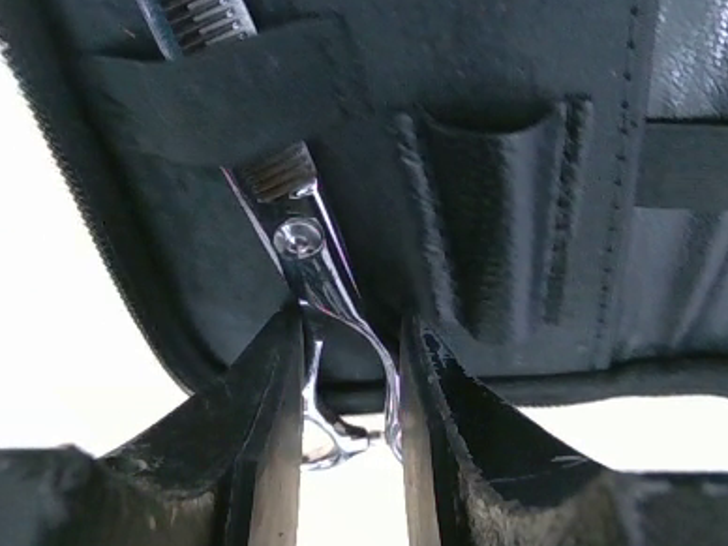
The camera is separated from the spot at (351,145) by 4.8 inches.
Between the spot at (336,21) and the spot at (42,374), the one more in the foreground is the spot at (336,21).
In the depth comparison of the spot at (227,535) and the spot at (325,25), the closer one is the spot at (227,535).
